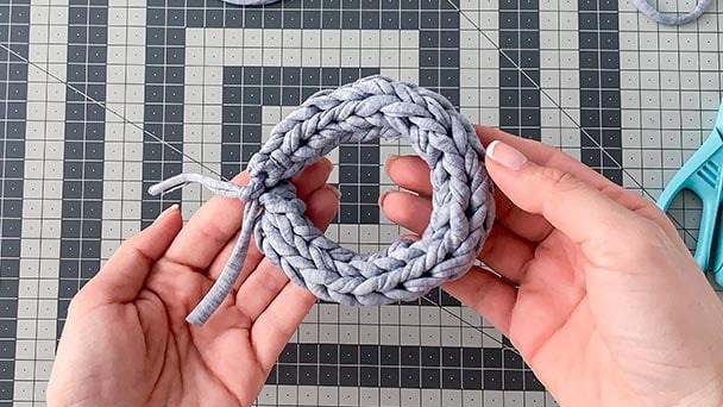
need width of the gray yarn coil near (x=325, y=254)
[centimetres]
9.2 cm
Roughly how long would you say the gray yarn coil near (x=325, y=254) is? [centimetres]
14.3 cm
How far off is the gray yarn coil near (x=325, y=254) from whoever took this picture? [centimetres]
57.0 cm
